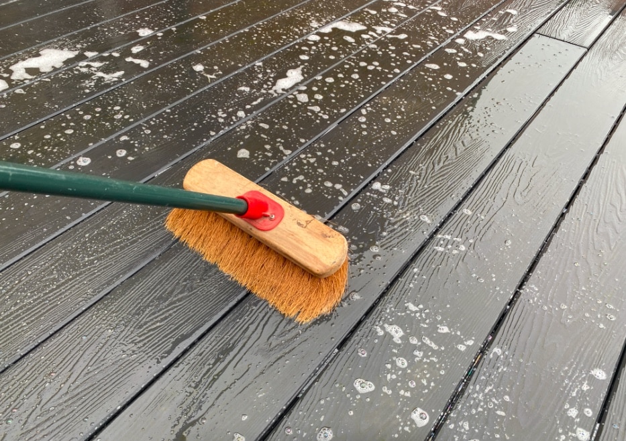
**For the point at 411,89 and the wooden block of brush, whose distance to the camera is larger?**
the point at 411,89

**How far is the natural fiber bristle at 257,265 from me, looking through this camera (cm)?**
92.6cm

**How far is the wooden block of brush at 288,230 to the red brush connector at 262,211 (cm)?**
5.0cm

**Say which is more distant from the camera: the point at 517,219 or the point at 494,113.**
the point at 494,113

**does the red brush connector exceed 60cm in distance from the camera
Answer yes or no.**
yes

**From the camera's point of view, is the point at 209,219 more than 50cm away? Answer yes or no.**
yes

